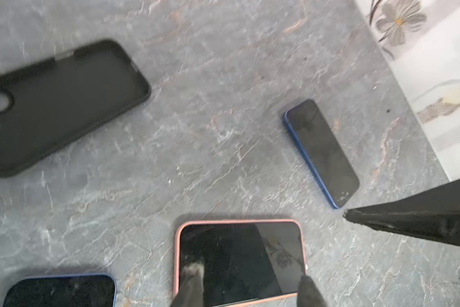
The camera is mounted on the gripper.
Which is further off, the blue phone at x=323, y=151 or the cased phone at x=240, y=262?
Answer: My answer is the blue phone.
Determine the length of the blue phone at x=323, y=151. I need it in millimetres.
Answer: Probably 145 millimetres.
